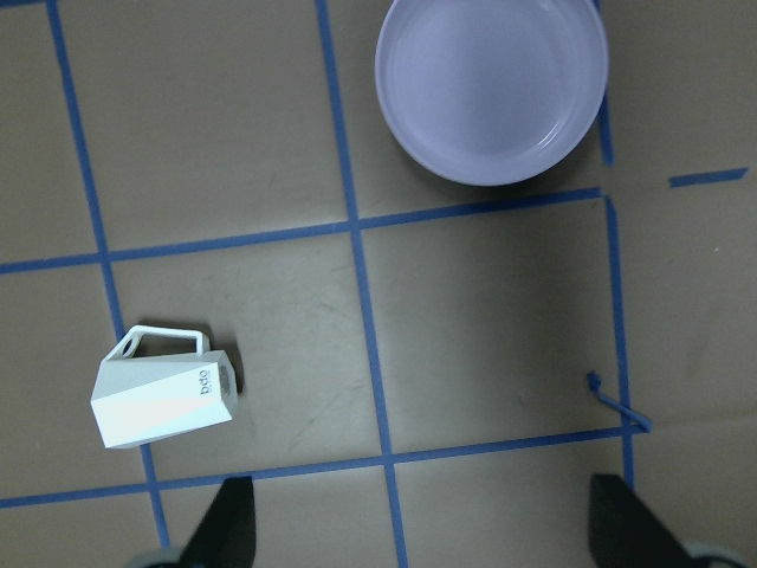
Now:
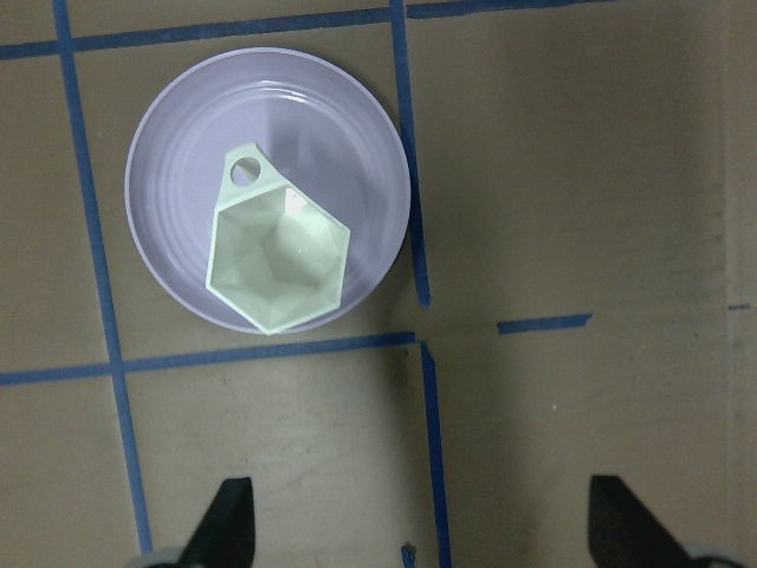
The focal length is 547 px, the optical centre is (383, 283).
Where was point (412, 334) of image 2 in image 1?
[598, 189]
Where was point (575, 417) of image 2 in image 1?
[733, 257]
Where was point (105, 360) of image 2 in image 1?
[345, 219]
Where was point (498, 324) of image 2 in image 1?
[670, 179]
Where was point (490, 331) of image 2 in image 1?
[663, 185]
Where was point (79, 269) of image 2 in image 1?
[325, 143]
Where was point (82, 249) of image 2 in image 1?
[327, 126]
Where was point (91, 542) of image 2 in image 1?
[331, 376]
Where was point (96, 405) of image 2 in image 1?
[337, 258]
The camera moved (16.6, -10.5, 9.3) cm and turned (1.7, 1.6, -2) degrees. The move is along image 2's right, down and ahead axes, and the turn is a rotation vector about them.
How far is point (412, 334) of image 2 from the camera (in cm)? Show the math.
Same point in image 1: (598, 189)
Lens distortion: small
Corrected for the turn = (598, 189) rotated by (-1.7, -1.6, 2) degrees = (582, 214)
Shift in x = 582 − 412 = 170 px
Pixels from centre = 582 − 383 = 199 px
Depth = (focal length × move right − pixels from centre × move ahead) ÷ shift = (547 × 16.6 − 199 × 9.3) ÷ 170 = (9080.2 − 1850.7) ÷ 170 = 7229.5 ÷ 170 = 42.5 cm
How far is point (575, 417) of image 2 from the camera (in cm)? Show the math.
Same point in image 1: (733, 257)
Lens distortion: small
Corrected for the turn = (733, 257) rotated by (-1.7, -1.6, 2) degrees = (712, 285)
Shift in x = 712 − 575 = 137 px
Pixels from centre = 712 − 383 = 329 px
Depth = (focal length × move right − pixels from centre × move ahead) ÷ shift = (547 × 16.6 − 329 × 9.3) ÷ 137 = (9080.2 − 3059.7) ÷ 137 = 6020.5 ÷ 137 = 43.9 cm
